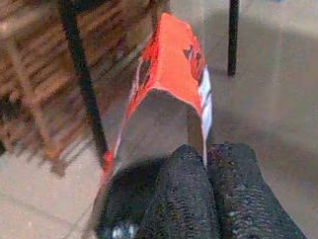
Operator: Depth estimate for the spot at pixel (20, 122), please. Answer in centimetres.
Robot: The camera's distance to the spot at pixel (20, 122) comes out to 116.2 centimetres.
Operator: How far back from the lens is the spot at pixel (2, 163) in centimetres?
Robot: Relative to the camera, the spot at pixel (2, 163) sits at a depth of 116.0 centimetres.
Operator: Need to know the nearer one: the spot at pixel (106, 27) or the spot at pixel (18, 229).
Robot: Between the spot at pixel (106, 27) and the spot at pixel (18, 229), the one that comes first in depth is the spot at pixel (18, 229).
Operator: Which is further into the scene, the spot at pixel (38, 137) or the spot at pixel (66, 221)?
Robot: Comparing the spot at pixel (66, 221) and the spot at pixel (38, 137), the more distant object is the spot at pixel (38, 137).
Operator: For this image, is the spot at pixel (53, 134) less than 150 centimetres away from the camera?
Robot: yes
